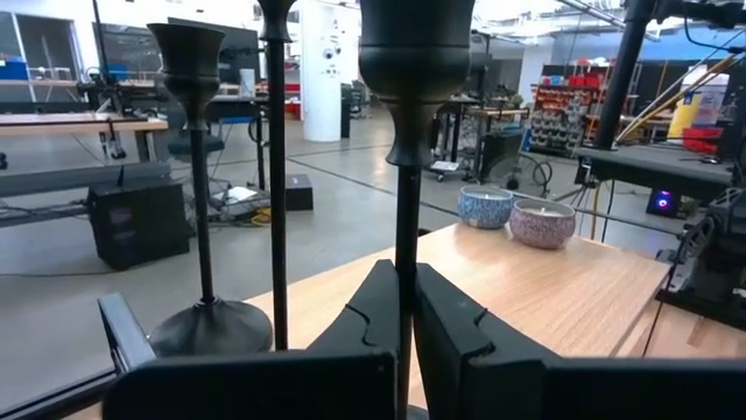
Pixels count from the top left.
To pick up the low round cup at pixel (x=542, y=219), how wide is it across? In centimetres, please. 5.9
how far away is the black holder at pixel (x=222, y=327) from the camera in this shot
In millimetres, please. 203
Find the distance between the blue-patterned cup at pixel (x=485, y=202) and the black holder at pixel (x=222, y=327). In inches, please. 11.7
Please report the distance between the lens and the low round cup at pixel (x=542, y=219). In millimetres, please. 360
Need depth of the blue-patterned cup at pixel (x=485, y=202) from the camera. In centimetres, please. 40.8
